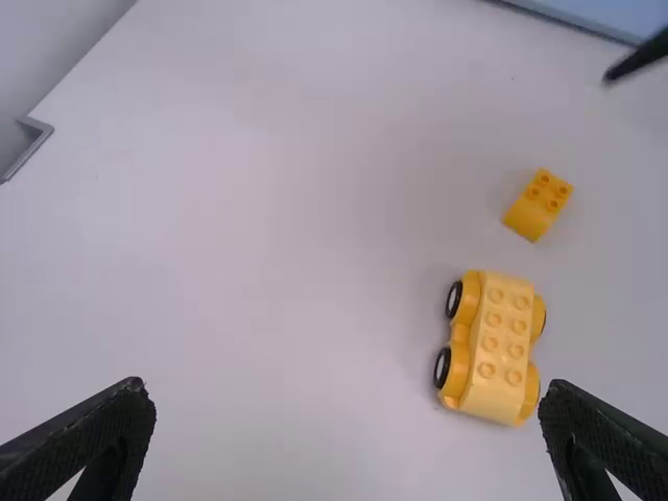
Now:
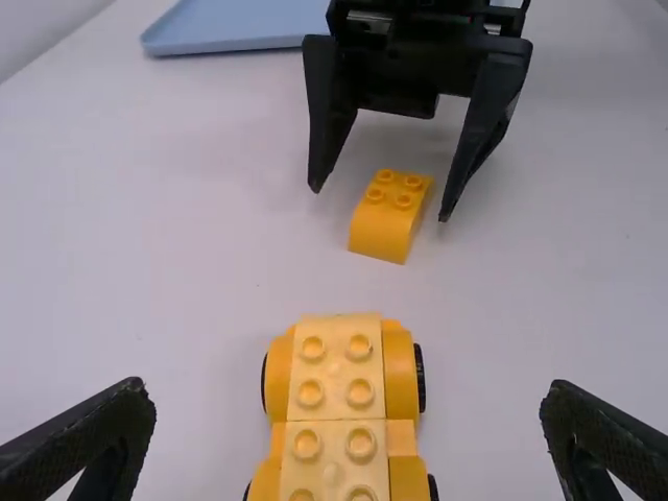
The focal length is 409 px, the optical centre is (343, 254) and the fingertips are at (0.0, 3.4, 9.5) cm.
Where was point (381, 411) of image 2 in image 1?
[528, 337]
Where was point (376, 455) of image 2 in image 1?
[523, 356]
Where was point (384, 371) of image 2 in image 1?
[532, 318]
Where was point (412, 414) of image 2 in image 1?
[534, 341]
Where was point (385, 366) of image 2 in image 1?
[531, 315]
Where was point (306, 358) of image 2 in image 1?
[493, 300]
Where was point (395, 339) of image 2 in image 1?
[537, 302]
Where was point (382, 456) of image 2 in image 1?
[526, 357]
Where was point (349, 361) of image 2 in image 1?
[516, 308]
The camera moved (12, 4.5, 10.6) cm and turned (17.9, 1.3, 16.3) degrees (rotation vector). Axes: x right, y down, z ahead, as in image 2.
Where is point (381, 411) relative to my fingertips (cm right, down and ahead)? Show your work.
In image 1: (528, 337)
Lens distortion: small
Corrected for the turn = (528, 337) rotated by (-17.9, -1.3, -16.3) degrees = (571, 418)
Disparity in x = 571 - 381 = 190 px
Pixels from centre = 571 - 343 = 228 px
Depth = (focal length · move right - pixels from centre · move ahead) / disparity = (409 · 12 - 228 · 10.6) / 190 = (4908 - 2416.8) / 190 = 2491.2 / 190 = 13.1 cm
Right of the camera = (x - centre x) · depth / focal length = (381 - 343) · 13.1 / 409 = 1.2 cm
Down from the camera = (y - centre y) · depth / focal length = (411 - 254) · 13.1 / 409 = 5.0 cm
Offset = (right, down, depth) - fingertips = (1.2, 5.0, 13.1) - (0.0, 3.4, 9.5) = (1.2, 1.6, 3.6) cm
Is that point where the fingertips would close? no
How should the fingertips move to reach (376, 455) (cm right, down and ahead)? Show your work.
In image 1: (523, 356)
Lens distortion: small
Corrected for the turn = (523, 356) rotated by (-17.9, -1.3, -16.3) degrees = (575, 441)
Disparity in x = 575 - 376 = 199 px
Pixels from centre = 575 - 343 = 232 px
Depth = (focal length · move right - pixels from centre · move ahead) / disparity = (409 · 12 - 232 · 10.6) / 199 = (4908 - 2459.2) / 199 = 2448.8 / 199 = 12.3 cm
Right of the camera = (x - centre x) · depth / focal length = (376 - 343) · 12.3 / 409 = 1.0 cm
Down from the camera = (y - centre y) · depth / focal length = (455 - 254) · 12.3 / 409 = 6.0 cm
Offset = (right, down, depth) - fingertips = (1.0, 6.0, 12.3) - (0.0, 3.4, 9.5) = (1.0, 2.6, 2.8) cm
Is that point where the fingertips would close? no
